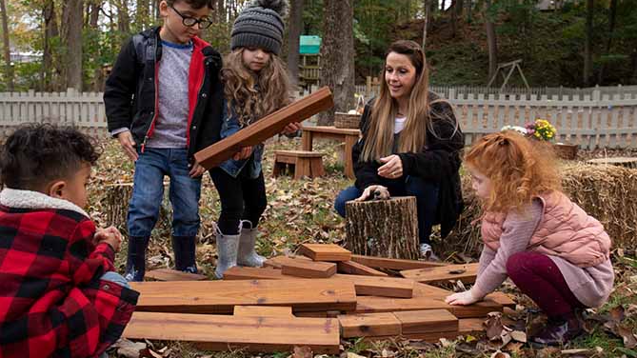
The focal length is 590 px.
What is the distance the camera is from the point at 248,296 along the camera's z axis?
10.9ft

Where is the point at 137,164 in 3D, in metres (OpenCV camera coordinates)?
(-1.13, -0.09, 3.70)

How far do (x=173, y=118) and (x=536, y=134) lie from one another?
4.00 metres

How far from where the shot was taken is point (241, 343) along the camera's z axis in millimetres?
2888

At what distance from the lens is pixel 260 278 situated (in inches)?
145

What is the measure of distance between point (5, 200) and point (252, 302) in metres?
1.45

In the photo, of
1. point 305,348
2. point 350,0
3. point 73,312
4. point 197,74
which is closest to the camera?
point 73,312

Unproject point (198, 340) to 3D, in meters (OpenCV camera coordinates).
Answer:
(-0.58, 0.78, 2.90)

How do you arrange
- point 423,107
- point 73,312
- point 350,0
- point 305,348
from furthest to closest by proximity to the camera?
point 350,0 → point 423,107 → point 305,348 → point 73,312

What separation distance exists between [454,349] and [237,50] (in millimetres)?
2206

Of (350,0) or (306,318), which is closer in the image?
(306,318)

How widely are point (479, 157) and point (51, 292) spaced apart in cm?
211

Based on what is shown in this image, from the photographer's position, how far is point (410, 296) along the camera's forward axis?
352 centimetres

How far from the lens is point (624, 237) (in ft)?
16.3

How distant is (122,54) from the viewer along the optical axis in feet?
12.0

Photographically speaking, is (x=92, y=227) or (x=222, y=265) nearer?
(x=92, y=227)

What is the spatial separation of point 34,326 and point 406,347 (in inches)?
68.4

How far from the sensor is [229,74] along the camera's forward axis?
375 centimetres

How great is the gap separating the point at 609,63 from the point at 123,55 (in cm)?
2635

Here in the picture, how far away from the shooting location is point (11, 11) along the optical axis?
112 feet

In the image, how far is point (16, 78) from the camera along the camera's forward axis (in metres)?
24.0

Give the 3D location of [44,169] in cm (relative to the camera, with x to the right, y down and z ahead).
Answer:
(-108, -4, 233)

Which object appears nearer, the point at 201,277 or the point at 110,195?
the point at 201,277
